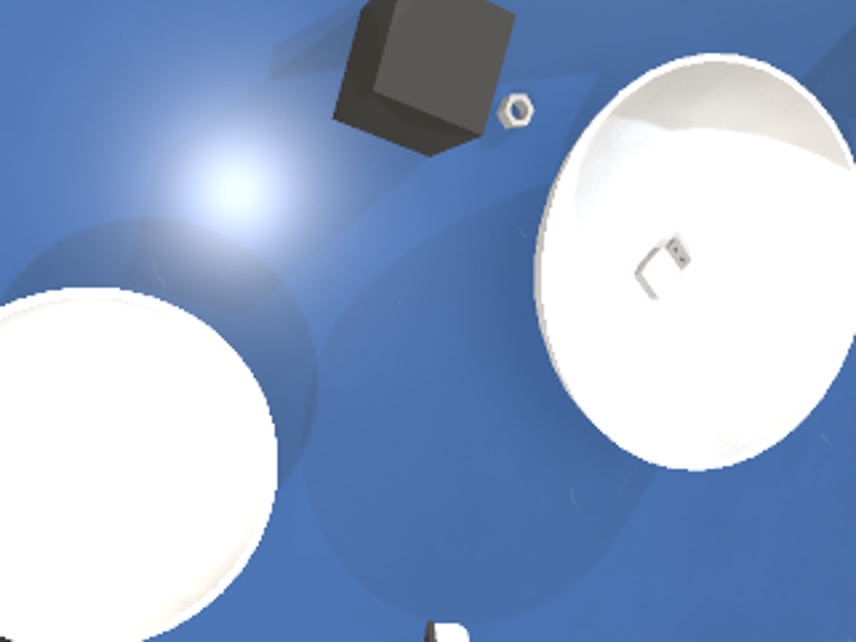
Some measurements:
Still short of the bowl @ (84, 470) after the jaws advance 3.4 inches straight ahead?
Options: Yes | No
Yes

how far from the plug are the gripper tips right now
Options: 20.6 inches | 13.0 inches | 32.9 inches
13.0 inches

Which of the nut and the block @ (425, 62) is closer to the fingertips?
Options: the block | the nut
the block

Current distance from fingertips to the bowl @ (742, 281)?
Options: 2.9 inches | 14.6 inches | 5.0 inches | 8.6 inches
14.6 inches

What's the lateral misalignment of the bowl @ (84, 470) relative to the jaws?
Options: left by 2.3 inches | right by 2.3 inches
left by 2.3 inches

L/R offset to the surface at (561, 294) from the tips?
Options: left by 5.6 inches | right by 5.6 inches
right by 5.6 inches

Relative to the gripper, is the surface at (57, 491) on the left?
Options: Yes | No
Yes

What's the range from the camera to the surface at (561, 294)?
Options: 13.9 inches | 29.3 inches | 61.8 inches | 6.6 inches
13.9 inches

